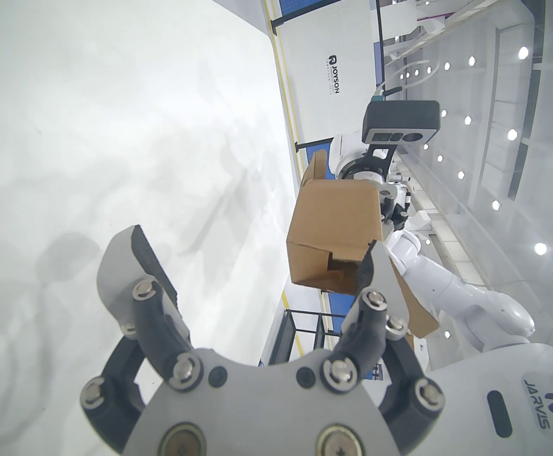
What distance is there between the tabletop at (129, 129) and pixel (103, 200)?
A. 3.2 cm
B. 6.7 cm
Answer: B. 6.7 cm
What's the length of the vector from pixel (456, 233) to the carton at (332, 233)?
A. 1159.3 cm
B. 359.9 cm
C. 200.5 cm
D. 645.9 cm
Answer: D. 645.9 cm
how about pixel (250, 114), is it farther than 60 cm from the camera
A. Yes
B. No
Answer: B. No
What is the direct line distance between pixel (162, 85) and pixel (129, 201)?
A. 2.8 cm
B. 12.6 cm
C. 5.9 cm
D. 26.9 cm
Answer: B. 12.6 cm
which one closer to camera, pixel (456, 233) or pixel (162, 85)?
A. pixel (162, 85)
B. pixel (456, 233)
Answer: A. pixel (162, 85)
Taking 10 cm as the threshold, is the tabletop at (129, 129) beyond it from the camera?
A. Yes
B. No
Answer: A. Yes
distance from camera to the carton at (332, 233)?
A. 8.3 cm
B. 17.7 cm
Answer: B. 17.7 cm
